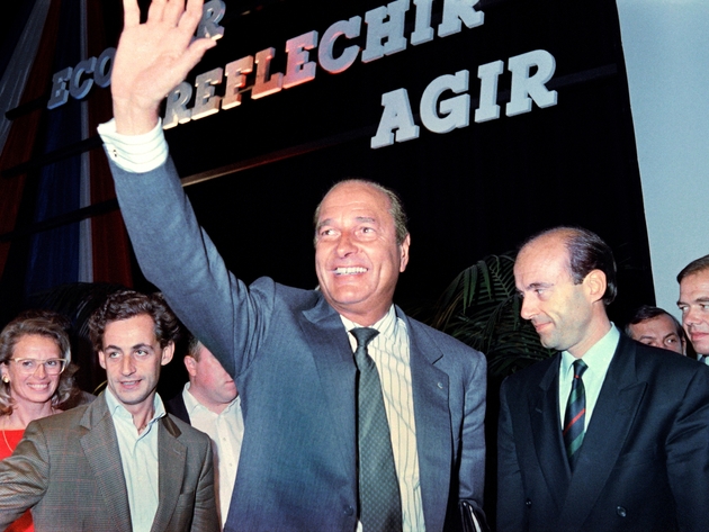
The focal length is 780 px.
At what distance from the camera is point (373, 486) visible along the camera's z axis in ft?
5.57

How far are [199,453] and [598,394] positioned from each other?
1.34 m

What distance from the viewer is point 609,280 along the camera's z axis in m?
2.44

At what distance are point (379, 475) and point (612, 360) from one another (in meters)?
0.90

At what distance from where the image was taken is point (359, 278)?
6.27 feet

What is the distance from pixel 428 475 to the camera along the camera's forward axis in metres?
1.80

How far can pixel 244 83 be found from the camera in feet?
21.6

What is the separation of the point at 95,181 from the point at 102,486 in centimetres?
554

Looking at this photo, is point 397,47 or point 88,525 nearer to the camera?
point 88,525

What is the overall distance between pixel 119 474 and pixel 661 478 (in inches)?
63.2

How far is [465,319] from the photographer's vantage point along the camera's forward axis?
12.3ft

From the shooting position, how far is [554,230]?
8.22 ft

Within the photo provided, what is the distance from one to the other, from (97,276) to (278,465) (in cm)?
619

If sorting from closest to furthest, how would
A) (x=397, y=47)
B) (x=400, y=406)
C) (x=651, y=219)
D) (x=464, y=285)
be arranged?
(x=400, y=406)
(x=464, y=285)
(x=651, y=219)
(x=397, y=47)

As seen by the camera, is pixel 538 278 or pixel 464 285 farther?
pixel 464 285

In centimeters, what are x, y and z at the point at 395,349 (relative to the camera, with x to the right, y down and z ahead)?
(10, 21, 199)

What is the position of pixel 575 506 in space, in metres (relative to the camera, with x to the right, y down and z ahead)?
(0.59, 0.64, 2.08)

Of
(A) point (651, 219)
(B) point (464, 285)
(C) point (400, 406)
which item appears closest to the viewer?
(C) point (400, 406)

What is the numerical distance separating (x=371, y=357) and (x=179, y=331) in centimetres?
130

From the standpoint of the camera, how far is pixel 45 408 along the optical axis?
124 inches

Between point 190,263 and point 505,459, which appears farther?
point 505,459

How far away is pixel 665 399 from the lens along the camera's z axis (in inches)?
83.6

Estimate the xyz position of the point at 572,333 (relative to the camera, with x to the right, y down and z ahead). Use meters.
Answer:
(0.64, 0.20, 2.31)
